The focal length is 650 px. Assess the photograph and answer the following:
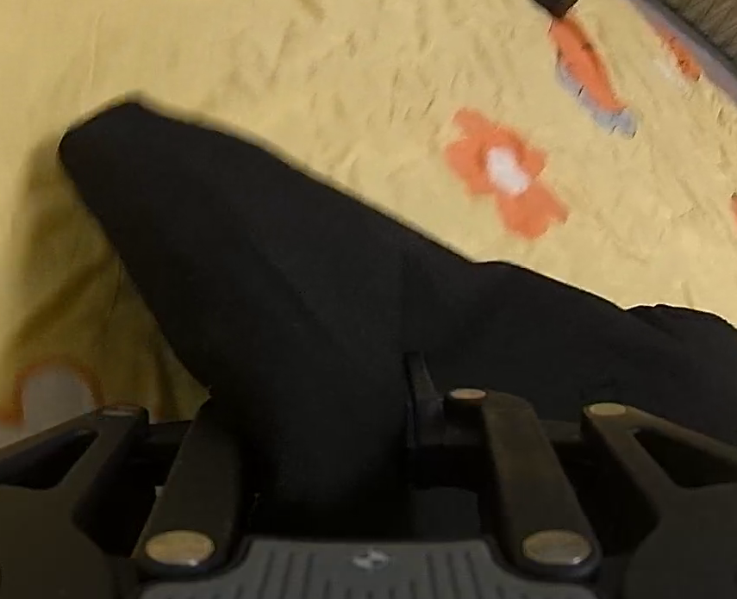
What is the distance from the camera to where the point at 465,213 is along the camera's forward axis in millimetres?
326

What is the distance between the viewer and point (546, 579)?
6.1 centimetres

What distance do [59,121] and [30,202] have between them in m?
0.040

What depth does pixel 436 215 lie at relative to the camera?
0.312 m

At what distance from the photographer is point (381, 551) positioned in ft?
0.214

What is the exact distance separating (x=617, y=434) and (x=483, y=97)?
35.5 centimetres

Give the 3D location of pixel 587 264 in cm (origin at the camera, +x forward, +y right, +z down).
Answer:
(37.6, 13.4, -1.9)

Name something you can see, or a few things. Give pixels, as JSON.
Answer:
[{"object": "black pants", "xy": [302, 283]}]

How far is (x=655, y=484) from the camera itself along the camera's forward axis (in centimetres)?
7.4

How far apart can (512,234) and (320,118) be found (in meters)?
0.122

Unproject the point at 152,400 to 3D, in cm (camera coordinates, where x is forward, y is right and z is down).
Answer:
(18.1, -6.3, 3.1)

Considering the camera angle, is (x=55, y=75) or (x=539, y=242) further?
(x=539, y=242)

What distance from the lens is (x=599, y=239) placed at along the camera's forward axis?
40.1 centimetres

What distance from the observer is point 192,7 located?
28.2cm

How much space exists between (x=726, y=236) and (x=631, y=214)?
0.193 metres

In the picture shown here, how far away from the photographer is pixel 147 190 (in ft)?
0.494

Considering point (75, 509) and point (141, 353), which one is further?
point (141, 353)

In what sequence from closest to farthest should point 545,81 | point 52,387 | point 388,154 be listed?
point 52,387 → point 388,154 → point 545,81
